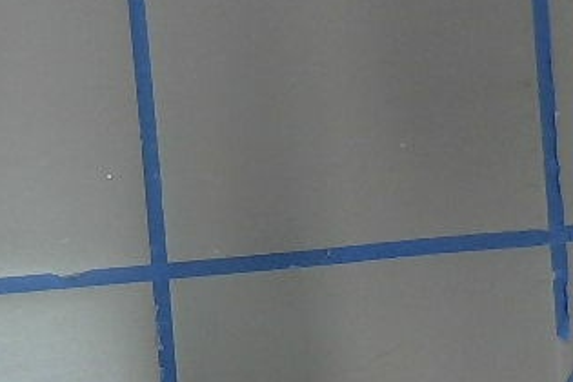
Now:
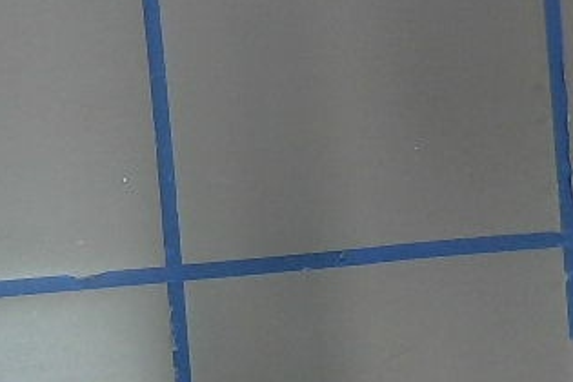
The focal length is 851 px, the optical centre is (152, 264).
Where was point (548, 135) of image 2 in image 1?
[536, 132]
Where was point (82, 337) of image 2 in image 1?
[66, 336]
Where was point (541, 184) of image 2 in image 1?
[528, 182]
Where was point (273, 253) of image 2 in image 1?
[260, 251]
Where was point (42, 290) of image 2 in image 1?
[26, 288]
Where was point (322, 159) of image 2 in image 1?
[309, 156]
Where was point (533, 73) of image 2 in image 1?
[521, 70]
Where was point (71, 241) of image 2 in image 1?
[55, 238]
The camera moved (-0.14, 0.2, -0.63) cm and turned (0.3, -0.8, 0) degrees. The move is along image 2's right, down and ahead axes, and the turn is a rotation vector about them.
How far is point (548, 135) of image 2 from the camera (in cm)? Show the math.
Match in image 1: (536, 132)
Lens distortion: small
Corrected for the turn = (536, 132) rotated by (-0.3, 0.8, 0) degrees = (550, 136)
Disparity in x = 550 - 548 = 2 px, too small to triangulate
Depth by eye ≈ 51.4 cm
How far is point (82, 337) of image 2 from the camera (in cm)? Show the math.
Match in image 1: (66, 336)
Lens distortion: small
Corrected for the turn = (66, 336) rotated by (-0.3, 0.8, 0) degrees = (78, 340)
Disparity in x = 78 - 82 = -4 px, too small to triangulate
Depth by eye ≈ 51.6 cm
